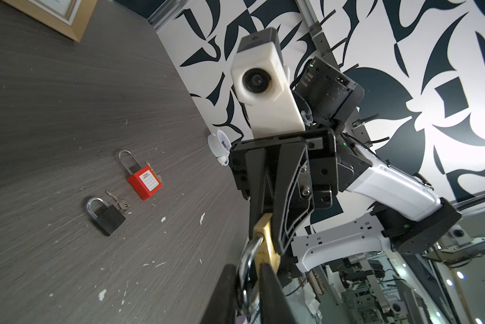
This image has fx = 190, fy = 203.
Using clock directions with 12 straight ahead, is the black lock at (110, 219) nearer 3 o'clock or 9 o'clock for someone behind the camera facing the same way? 9 o'clock
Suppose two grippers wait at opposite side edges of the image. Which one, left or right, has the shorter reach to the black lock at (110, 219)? left
